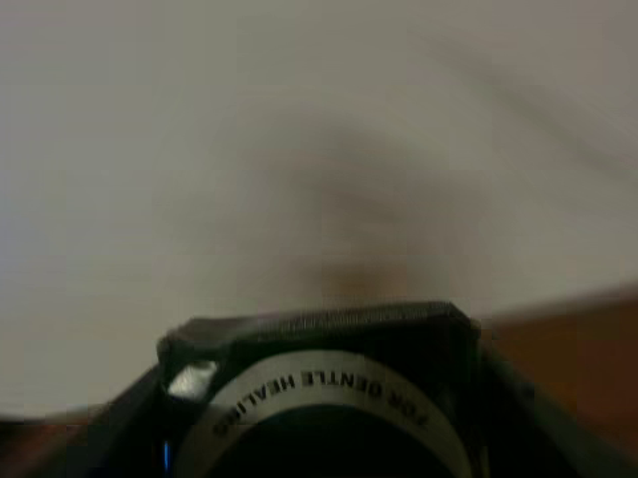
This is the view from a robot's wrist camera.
Q1. Find the real distance, not the image one, between the surface at <149, 420> and the round black labelled container near <322, 385>.
(A) 6.0 centimeters
(B) 4.2 centimeters
(C) 2.9 centimeters
A1. C

Q2. In terms of distance to the camera, which is greater: the round black labelled container near <322, 385> or the surface at <217, 175>?
(A) the surface at <217, 175>
(B) the round black labelled container near <322, 385>
A2. A

Q3. Identify the one closer to the camera: the surface at <351, 230> or the surface at <285, 21>.
(A) the surface at <285, 21>
(B) the surface at <351, 230>
A3. A

Q4. Range to the surface at <149, 420>?
(A) 7.0 centimeters
(B) 3.6 centimeters
A4. A

